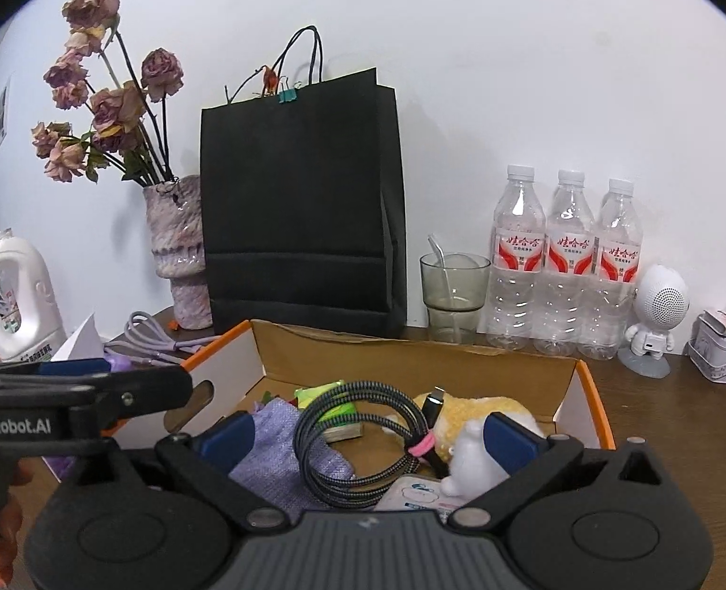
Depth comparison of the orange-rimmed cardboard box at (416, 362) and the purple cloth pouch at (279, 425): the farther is the orange-rimmed cardboard box.
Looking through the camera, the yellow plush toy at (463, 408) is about 227 mm away.
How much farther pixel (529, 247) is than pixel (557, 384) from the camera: 100 mm.
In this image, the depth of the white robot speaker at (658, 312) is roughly 310 mm.
